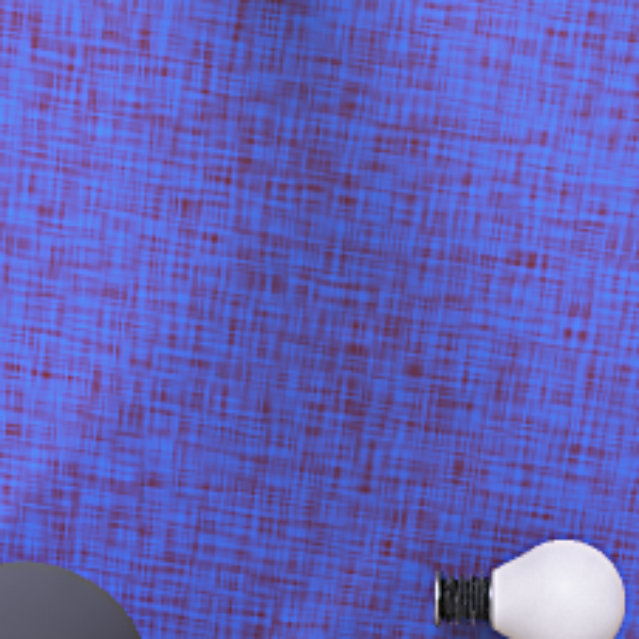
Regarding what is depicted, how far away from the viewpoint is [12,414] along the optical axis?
0.253 meters

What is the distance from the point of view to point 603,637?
0.181 m

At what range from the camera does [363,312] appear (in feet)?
0.765

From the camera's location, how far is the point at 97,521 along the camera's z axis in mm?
245

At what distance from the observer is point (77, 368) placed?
0.250 metres

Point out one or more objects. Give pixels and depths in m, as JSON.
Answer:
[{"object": "bulb", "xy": [541, 600], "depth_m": 0.184}]

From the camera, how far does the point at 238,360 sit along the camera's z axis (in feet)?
0.787

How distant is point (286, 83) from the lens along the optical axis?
0.243 meters
